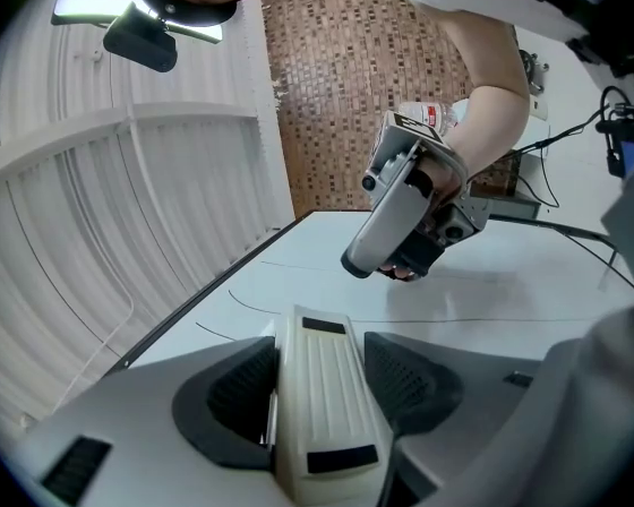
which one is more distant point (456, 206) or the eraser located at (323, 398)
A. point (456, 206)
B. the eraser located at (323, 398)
A

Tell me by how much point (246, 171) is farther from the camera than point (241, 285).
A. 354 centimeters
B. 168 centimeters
B

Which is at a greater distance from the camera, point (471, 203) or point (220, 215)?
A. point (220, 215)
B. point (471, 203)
A

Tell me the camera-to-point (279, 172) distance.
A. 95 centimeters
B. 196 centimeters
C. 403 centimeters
B

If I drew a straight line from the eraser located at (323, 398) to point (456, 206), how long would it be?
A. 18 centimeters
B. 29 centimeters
A

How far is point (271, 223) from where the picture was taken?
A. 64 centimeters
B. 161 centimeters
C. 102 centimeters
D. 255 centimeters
D

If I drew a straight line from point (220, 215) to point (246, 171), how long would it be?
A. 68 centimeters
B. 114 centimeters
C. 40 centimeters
A

